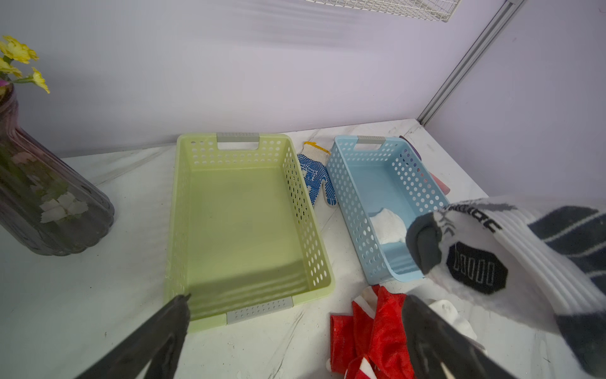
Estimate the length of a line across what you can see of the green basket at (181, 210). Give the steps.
Physical size: about 29.5 cm
Edges: (208, 133), (257, 315)
Size in pixels = sqrt((257 - 208)^2 + (315 - 133)^2) = 188 px
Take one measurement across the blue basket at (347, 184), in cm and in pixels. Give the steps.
Physical size: about 22.4 cm
Edges: (344, 220), (438, 185)
Size in pixels = sqrt((438 - 344)^2 + (220 - 185)^2) = 100 px
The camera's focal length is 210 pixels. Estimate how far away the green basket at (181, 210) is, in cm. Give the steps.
Distance from the camera = focal length * physical size / size in pixels = 210 * 29.5 / 188 = 33.0 cm
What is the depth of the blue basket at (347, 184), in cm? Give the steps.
Distance from the camera = focal length * physical size / size in pixels = 210 * 22.4 / 100 = 47.0 cm
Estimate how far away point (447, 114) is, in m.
0.75
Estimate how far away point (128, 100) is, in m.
0.40
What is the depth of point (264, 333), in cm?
31.0
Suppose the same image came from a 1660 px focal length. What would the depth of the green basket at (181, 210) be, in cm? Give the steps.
Distance from the camera = focal length * physical size / size in pixels = 1660 * 29.5 / 188 = 260.5 cm
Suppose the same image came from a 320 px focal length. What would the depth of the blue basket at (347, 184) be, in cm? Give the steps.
Distance from the camera = focal length * physical size / size in pixels = 320 * 22.4 / 100 = 71.7 cm
